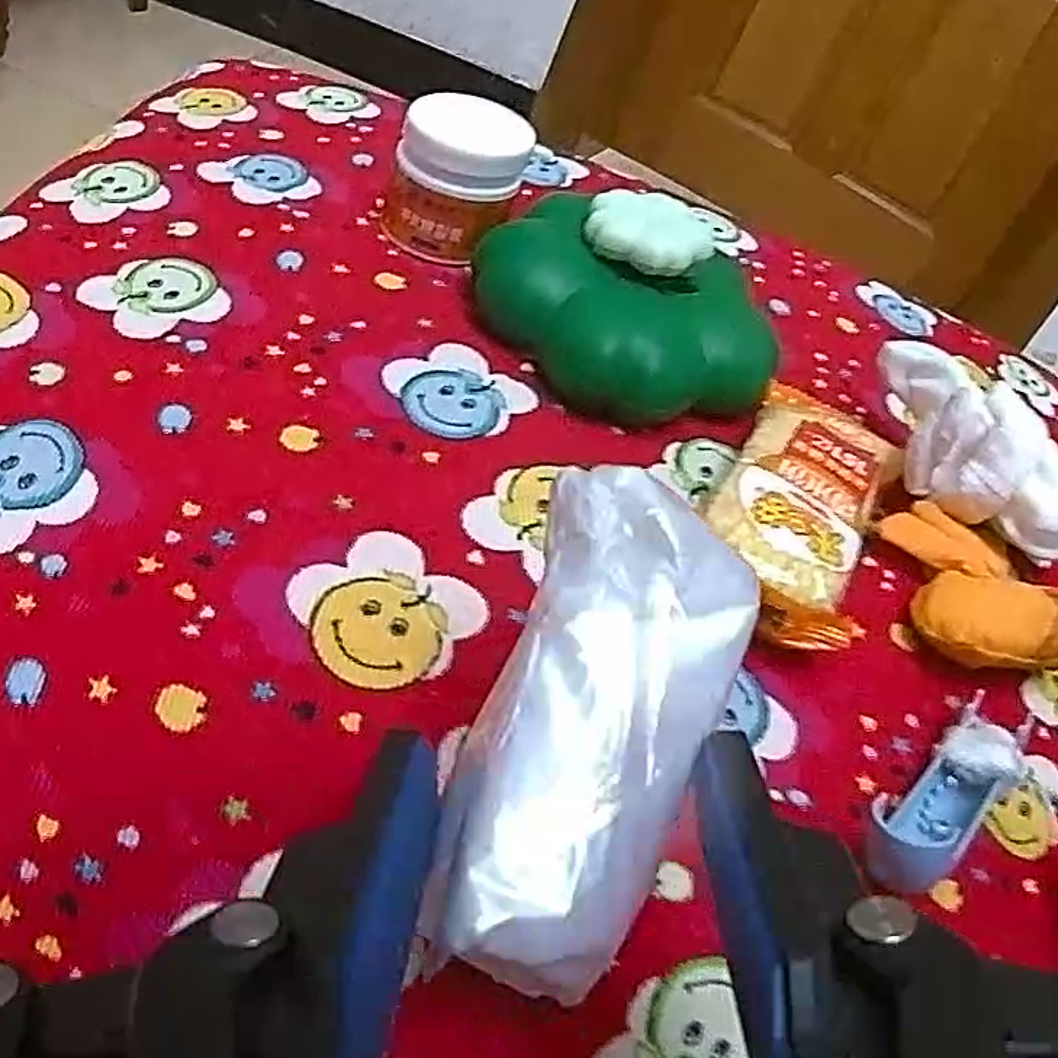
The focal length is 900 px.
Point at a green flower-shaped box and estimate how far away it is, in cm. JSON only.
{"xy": [630, 349], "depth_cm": 23.5}
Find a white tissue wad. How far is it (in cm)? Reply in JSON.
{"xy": [566, 787], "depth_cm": 11.1}
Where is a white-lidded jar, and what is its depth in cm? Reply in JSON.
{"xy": [460, 151], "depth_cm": 24.0}
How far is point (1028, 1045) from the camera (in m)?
0.063
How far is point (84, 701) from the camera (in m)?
0.140
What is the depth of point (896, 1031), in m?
0.063
